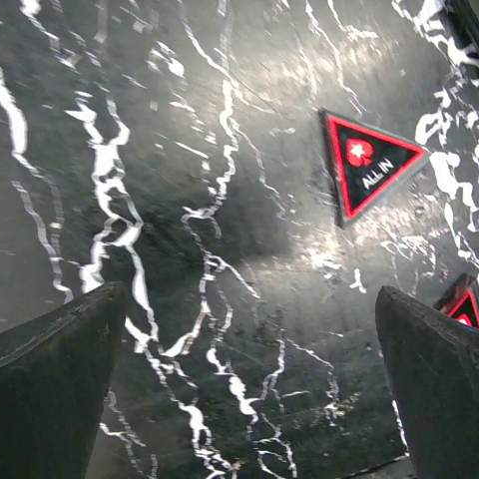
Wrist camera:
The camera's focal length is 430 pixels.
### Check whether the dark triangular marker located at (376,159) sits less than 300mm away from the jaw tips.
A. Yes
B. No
A

